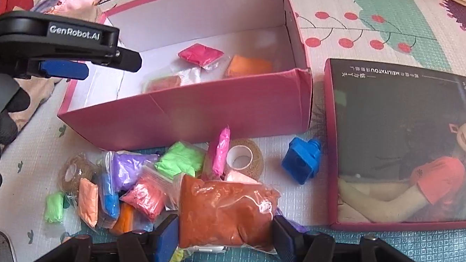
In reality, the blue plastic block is 0.038m wide.
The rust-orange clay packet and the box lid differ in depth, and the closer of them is the rust-orange clay packet.
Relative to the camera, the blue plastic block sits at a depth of 0.247m.
